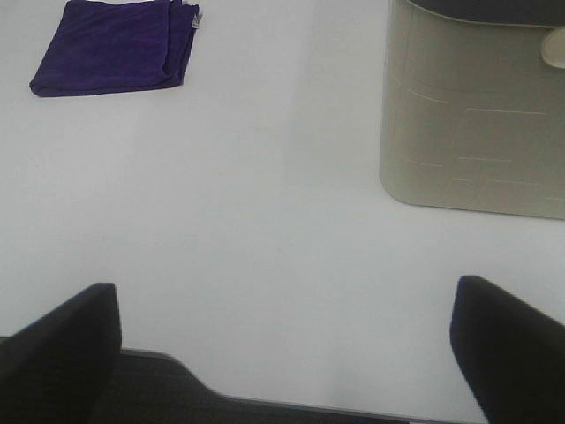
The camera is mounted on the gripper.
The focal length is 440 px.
Quick one: depth of point x=199, y=34? Measure in cm.
~54.8 centimetres
For this image, determine the depth of point x=444, y=350. Measure in cm.
~32.4 centimetres
is point x=18, y=358 closer than 20 centimetres to the camera
yes
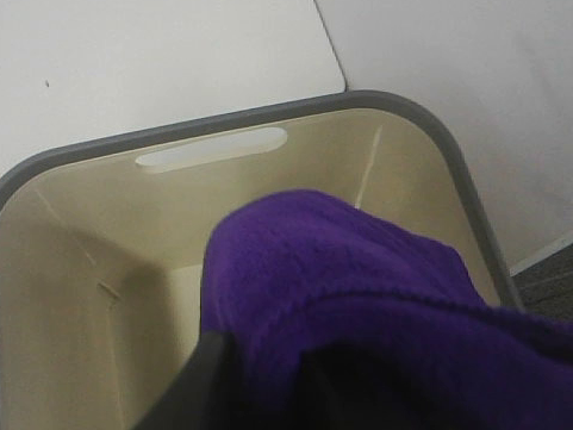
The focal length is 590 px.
Quick one: depth of point x=334, y=128? Measure in cm.
~34.8 centimetres
For this image, determine the depth of point x=60, y=11. Measure in cm.
~57.7 centimetres
is point x=232, y=330 closer than 8.1 centimetres to the camera
no
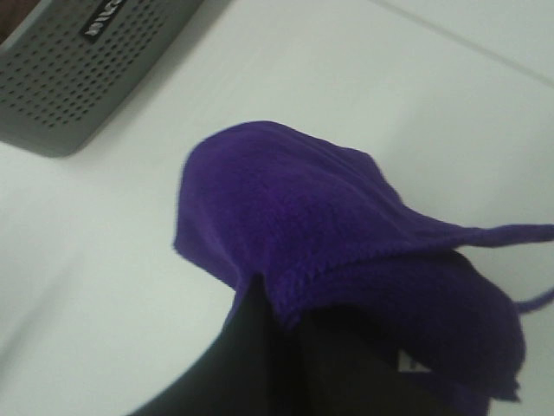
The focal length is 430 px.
Quick one: depth of point x=36, y=157? Measure in cm.
~51.7 centimetres
For this image, determine the depth of point x=506, y=92. Measure in cm.
~39.7 centimetres
is point x=501, y=209 closer than 60 centimetres to the camera
yes
